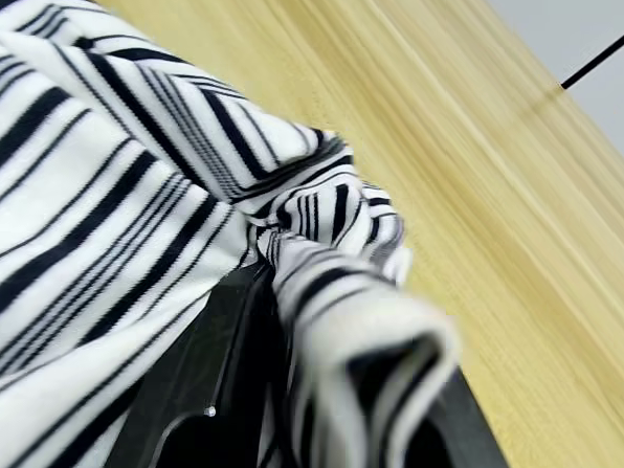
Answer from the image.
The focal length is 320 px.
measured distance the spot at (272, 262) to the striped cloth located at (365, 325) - 4.4 centimeters
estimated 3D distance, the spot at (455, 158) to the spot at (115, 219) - 21.0 centimeters
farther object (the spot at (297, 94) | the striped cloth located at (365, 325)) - the spot at (297, 94)
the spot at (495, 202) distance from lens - 21.7 centimeters
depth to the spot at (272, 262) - 9.3 centimeters
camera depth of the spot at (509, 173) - 25.4 centimeters
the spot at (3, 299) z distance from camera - 6.2 centimeters
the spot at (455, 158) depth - 22.1 centimeters
